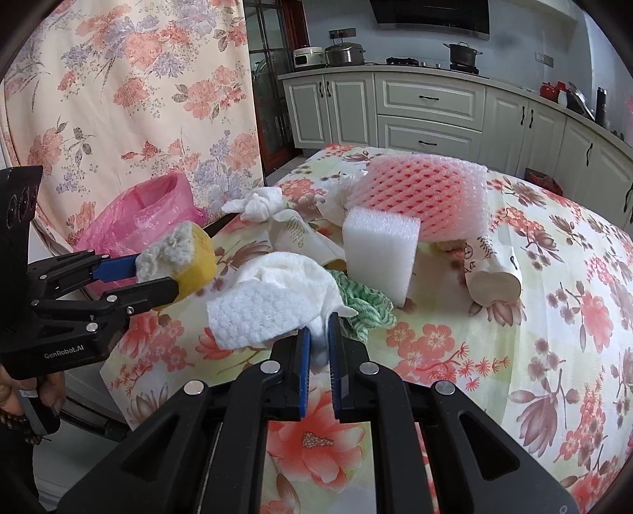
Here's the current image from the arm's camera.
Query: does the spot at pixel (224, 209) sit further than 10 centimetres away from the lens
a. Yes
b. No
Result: a. Yes
